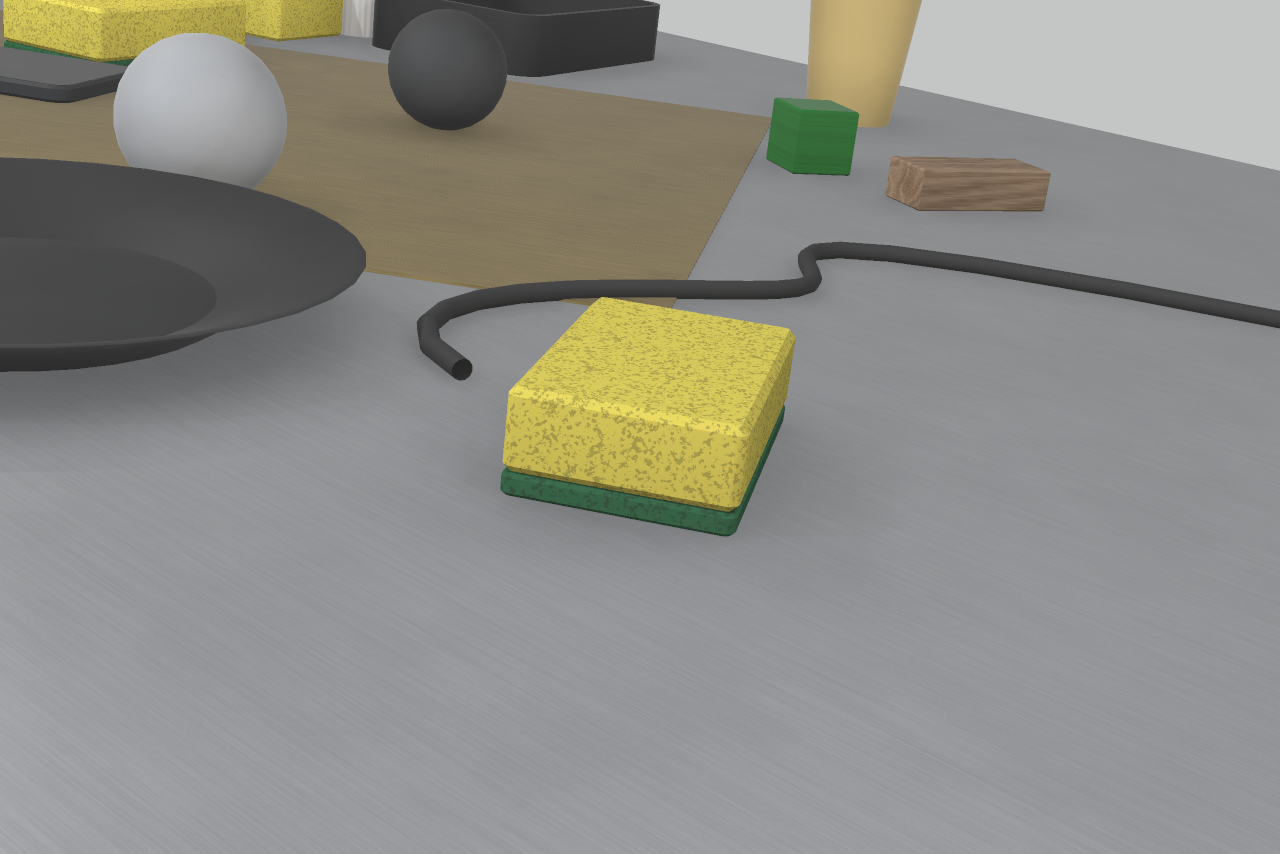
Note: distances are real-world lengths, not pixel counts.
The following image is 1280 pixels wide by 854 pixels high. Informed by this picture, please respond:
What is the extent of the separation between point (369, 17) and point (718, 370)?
2.355 ft

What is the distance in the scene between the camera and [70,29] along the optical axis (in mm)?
848

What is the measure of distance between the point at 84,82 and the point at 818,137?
0.35 meters

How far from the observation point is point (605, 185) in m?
0.74

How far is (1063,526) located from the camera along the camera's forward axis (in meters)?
0.43

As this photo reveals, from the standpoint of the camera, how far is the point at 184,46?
59.8cm

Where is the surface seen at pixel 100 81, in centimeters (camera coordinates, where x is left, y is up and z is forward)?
(25.5, 16.3, 79.3)

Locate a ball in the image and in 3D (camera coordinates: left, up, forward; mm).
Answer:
(447, 69), at (89, 165, 777)

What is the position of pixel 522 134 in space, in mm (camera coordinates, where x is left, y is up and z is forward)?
(58, 143, 825)

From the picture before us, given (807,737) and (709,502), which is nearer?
(807,737)

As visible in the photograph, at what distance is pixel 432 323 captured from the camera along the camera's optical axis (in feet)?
1.66

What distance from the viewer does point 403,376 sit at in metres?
0.48

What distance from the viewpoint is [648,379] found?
16.18 inches

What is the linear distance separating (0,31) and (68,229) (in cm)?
44.1

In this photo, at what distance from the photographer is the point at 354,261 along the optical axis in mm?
507

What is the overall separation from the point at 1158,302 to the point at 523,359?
0.28 metres

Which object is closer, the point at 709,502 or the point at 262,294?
the point at 709,502

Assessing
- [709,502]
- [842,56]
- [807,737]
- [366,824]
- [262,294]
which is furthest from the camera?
[842,56]
